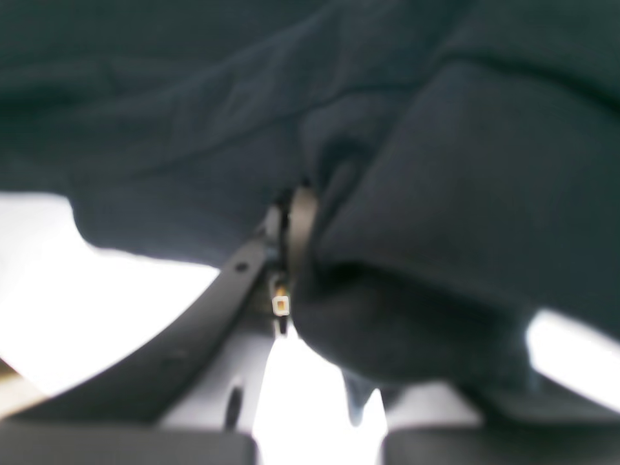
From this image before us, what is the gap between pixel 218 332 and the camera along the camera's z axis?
6.0 centimetres

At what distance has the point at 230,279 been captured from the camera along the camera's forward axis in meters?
0.076

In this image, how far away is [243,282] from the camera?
0.076 meters

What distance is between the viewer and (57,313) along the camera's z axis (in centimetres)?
31.2

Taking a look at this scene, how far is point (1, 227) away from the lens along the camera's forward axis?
356 mm

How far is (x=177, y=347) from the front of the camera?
0.056 m

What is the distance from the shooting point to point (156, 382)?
1.90 inches
